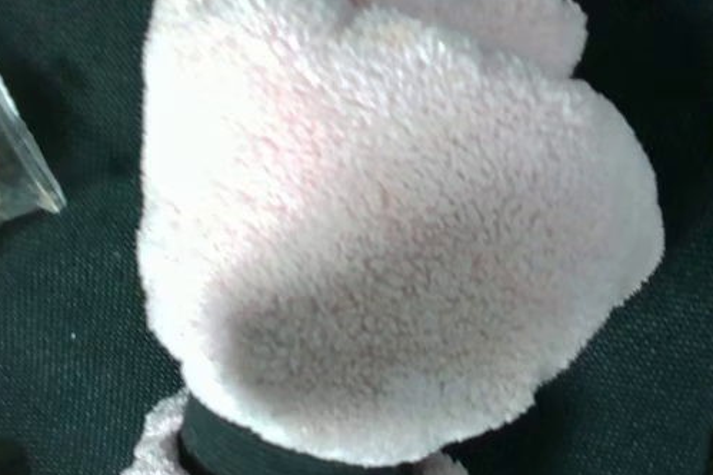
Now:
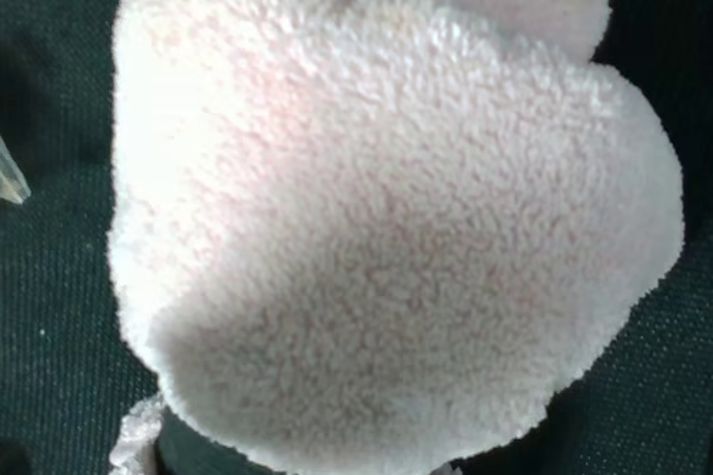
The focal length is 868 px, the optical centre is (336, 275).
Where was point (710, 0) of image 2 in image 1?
[686, 25]
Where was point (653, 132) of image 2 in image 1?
[624, 140]
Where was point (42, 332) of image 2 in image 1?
[73, 336]
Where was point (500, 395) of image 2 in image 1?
[489, 378]
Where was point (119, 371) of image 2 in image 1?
[143, 373]
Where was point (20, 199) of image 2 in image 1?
[57, 208]
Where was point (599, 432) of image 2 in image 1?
[593, 431]
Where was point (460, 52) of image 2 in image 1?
[445, 66]
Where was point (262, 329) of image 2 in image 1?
[274, 314]
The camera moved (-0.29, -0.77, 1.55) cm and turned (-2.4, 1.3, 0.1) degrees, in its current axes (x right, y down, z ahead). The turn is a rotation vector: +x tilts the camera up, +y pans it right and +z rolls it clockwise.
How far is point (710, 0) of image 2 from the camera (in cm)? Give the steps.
Same point in image 1: (686, 25)
Lens distortion: small
Without the rotation = (686, 25) rotated by (2.4, -1.3, -0.1) degrees = (667, -13)
Parallax in x = 667 - 710 = -43 px
Pixels from centre = 667 - 336 = 331 px
Depth = (focal length * move right - pixels from centre * move ahead) / parallax = (868 * (-0.29) - 331 * 1.55) / (-43) = (-251.72 - 513.05) / (-43) = -764.77 / (-43) = 17.8 cm
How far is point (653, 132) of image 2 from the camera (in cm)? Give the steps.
Same point in image 1: (624, 140)
Lens distortion: small
Without the rotation = (624, 140) rotated by (2.4, -1.3, -0.1) degrees = (604, 103)
Parallax in x = 604 - 653 = -49 px
Pixels from centre = 604 - 336 = 268 px
Depth = (focal length * move right - pixels from centre * move ahead) / parallax = (868 * (-0.29) - 268 * 1.55) / (-49) = (-251.72 - 415.4) / (-49) = -667.12 / (-49) = 13.6 cm
